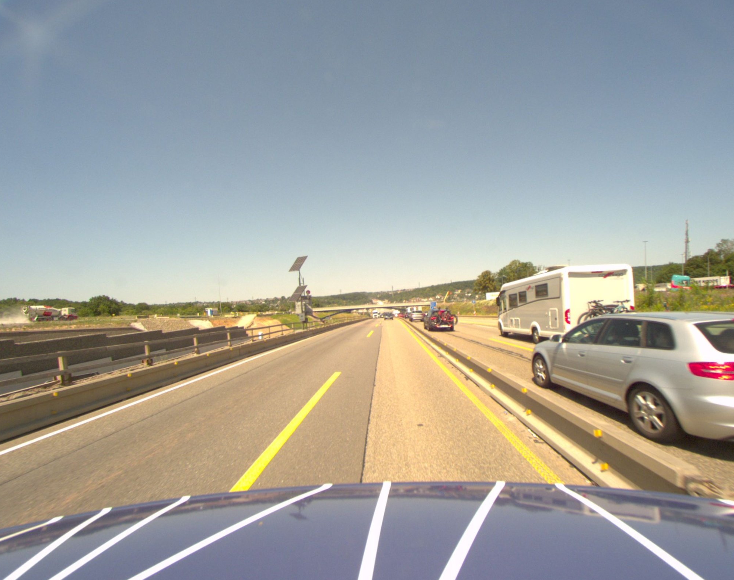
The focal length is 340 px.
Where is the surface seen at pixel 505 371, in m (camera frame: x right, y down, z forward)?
(3.57, 2.08, 8.25)

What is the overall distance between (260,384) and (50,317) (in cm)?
9779

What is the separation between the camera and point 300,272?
27455 millimetres

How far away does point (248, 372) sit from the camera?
9.68 metres

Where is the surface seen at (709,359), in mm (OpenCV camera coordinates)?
(3160, 634, 2858)

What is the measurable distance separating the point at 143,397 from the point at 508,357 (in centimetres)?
991

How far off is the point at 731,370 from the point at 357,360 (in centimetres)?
925

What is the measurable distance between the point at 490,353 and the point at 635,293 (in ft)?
15.4

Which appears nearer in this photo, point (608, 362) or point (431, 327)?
point (608, 362)

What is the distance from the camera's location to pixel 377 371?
9022 mm

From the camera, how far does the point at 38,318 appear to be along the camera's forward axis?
252ft

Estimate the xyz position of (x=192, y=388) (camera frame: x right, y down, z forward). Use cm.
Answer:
(-404, 233, 797)

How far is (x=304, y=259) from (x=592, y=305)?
21.7 metres

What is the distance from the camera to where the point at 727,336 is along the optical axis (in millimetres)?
2801

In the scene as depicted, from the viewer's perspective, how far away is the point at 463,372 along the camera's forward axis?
759 centimetres

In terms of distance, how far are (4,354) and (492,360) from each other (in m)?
43.0

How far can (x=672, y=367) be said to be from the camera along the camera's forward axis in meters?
3.44

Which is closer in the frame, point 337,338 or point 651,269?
point 651,269

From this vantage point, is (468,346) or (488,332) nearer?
(468,346)

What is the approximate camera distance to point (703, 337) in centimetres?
305

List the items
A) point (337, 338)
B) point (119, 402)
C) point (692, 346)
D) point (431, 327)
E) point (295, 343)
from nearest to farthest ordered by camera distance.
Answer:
point (692, 346), point (119, 402), point (295, 343), point (337, 338), point (431, 327)

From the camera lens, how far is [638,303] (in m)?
9.65

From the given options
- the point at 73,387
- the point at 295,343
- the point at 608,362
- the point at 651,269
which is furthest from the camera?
the point at 295,343
